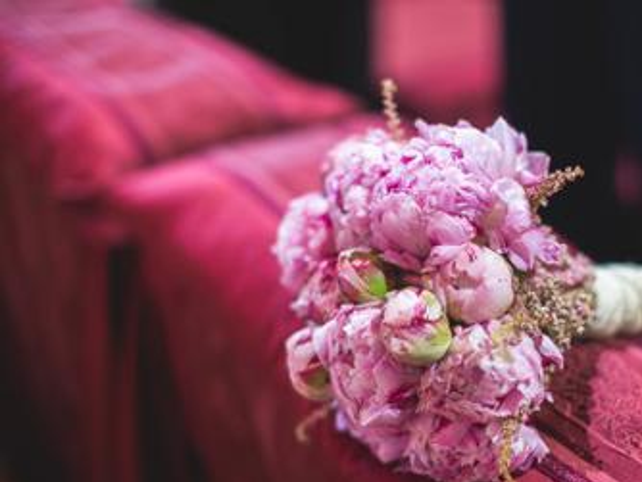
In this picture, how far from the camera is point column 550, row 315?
~0.815m
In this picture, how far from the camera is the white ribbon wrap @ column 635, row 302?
~0.982m
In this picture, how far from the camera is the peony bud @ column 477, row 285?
~0.789m
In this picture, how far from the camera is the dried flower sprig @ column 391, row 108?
~0.892m
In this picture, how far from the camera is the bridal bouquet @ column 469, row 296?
~0.789m
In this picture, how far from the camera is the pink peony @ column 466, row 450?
~0.811m
